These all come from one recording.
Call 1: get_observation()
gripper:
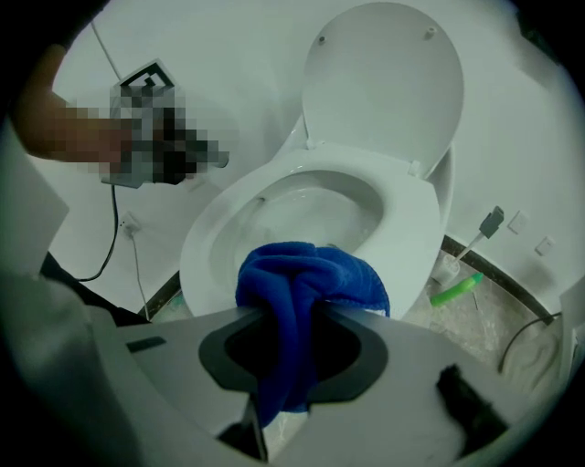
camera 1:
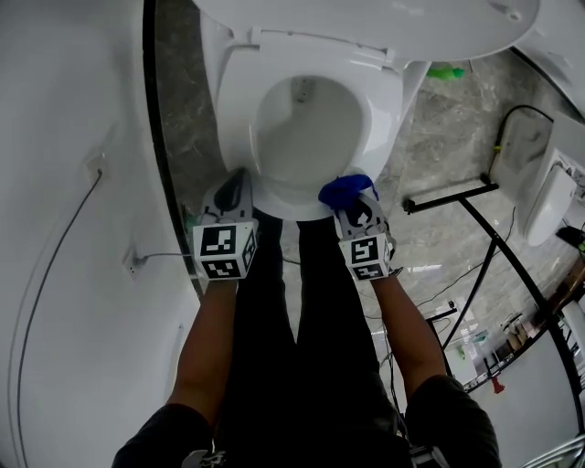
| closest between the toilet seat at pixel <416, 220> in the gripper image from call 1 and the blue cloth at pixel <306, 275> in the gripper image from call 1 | The blue cloth |
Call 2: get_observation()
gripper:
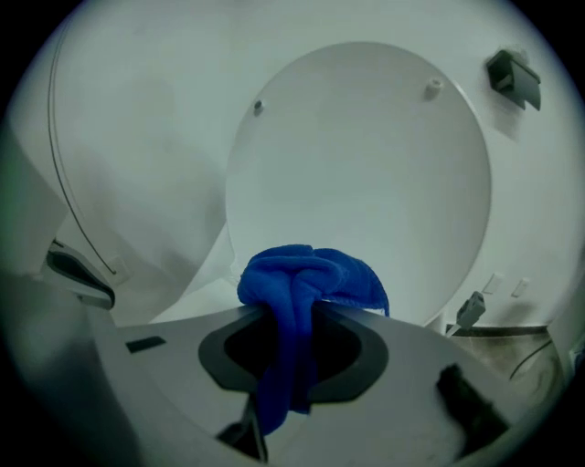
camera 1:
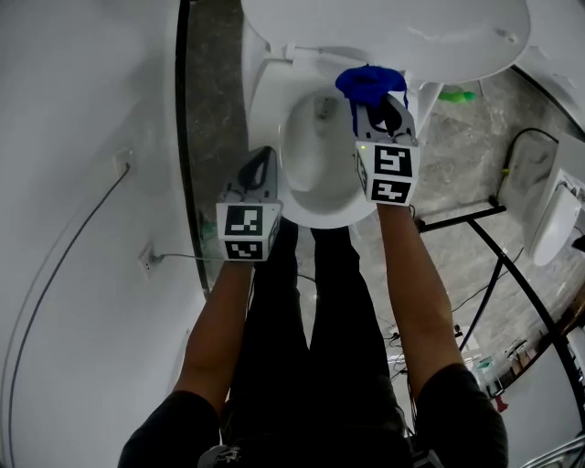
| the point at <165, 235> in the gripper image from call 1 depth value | 0.468 m |
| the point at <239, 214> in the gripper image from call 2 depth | 0.240 m |
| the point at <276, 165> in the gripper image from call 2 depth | 0.191 m |
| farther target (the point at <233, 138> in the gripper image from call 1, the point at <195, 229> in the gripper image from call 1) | The point at <233, 138> in the gripper image from call 1 |
